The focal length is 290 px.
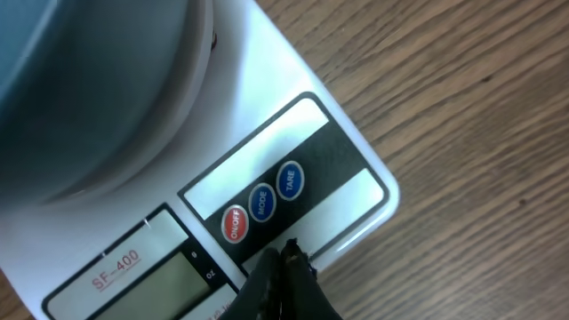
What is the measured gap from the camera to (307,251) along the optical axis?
0.119 metres

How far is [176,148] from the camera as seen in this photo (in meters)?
0.116

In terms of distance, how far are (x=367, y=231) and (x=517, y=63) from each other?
10.5cm

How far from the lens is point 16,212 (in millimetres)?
118

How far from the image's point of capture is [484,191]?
13.0 cm

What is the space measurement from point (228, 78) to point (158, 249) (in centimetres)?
7.5

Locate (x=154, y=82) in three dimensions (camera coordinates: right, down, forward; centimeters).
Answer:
(-4.0, -2.4, 8.7)

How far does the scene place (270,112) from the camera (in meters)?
0.116

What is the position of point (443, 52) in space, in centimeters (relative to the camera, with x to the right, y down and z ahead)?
(7.3, -5.1, 13.4)

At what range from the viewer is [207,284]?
0.119 meters

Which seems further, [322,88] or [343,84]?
[343,84]

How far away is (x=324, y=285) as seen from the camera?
13.3cm

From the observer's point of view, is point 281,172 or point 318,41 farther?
point 318,41

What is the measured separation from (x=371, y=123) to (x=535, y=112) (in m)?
0.074

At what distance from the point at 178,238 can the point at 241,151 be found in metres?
0.044

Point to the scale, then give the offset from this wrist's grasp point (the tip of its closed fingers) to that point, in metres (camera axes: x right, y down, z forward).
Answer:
[266, 89], offset (-0.007, -0.062, 0.021)

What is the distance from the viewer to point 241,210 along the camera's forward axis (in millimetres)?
117
